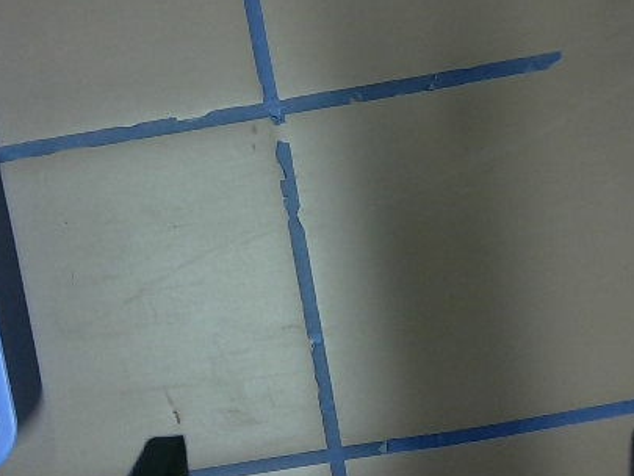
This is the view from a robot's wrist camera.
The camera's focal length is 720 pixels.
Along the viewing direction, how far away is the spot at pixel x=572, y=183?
18.2 inches.
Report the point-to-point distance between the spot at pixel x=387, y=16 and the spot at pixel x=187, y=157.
6.2 inches.
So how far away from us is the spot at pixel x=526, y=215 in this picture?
18.5 inches.
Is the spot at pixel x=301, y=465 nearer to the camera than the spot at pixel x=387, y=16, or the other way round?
The spot at pixel x=387, y=16.
